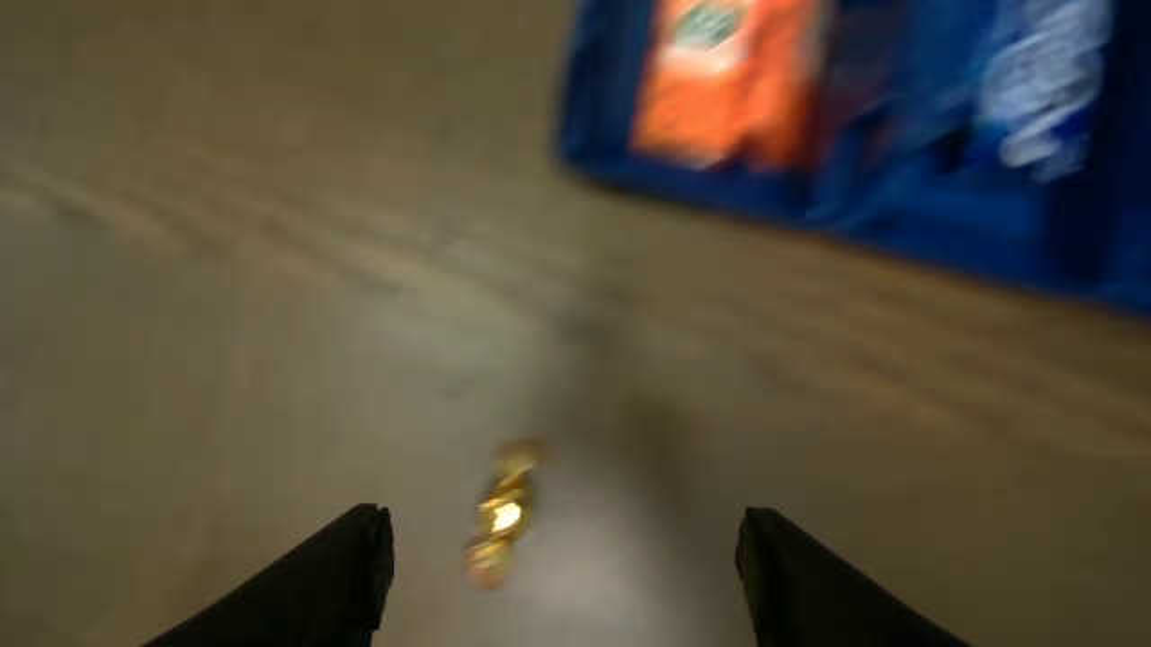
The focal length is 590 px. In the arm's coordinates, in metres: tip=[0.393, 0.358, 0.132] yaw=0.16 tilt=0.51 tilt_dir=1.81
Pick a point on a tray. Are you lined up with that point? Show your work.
Tray: pixel (864, 198)
Going straight down, the gripper lands at: (590, 410)
Error right in the picture ≈ 0.093 m
Error up in the picture ≈ 0.080 m
Picture right, in the arm's axes = (cos(yaw), sin(yaw)) = (cos(0.16), sin(0.16)) = (0.987, 0.159)
Picture up, in the arm's axes = (-sin(yaw), cos(yaw)) = (-0.159, 0.987)
Move = error right · picture right + error up · picture up = 0.093 · (0.987, 0.159) + 0.080 · (-0.159, 0.987) = (0.079, 0.094) m
Target = tip + move = (0.393, 0.358) + (0.079, 0.094) = (0.472, 0.452) m
Length of the move = √(0.079² + 0.094²) = 0.123 m
Lined up (within 0.02 m)? 0.123 ≥ 0.02, so no
